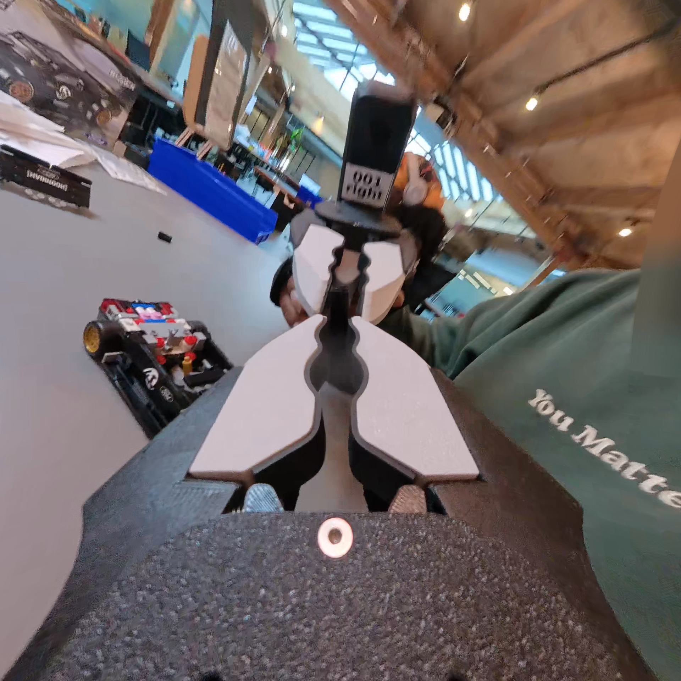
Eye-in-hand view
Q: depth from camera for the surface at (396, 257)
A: 0.199 metres
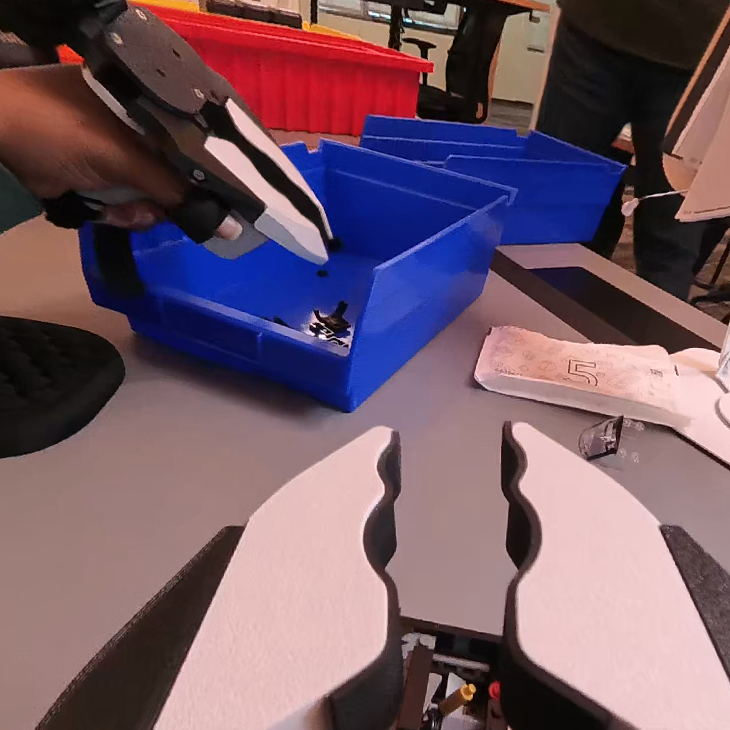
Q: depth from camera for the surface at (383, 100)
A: 0.877 metres
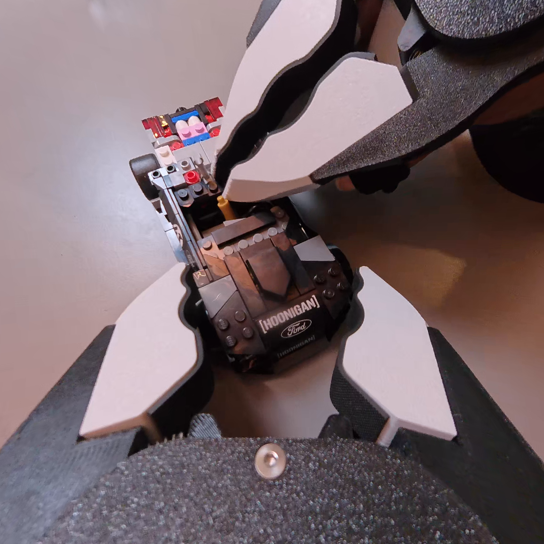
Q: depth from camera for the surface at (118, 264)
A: 0.149 metres
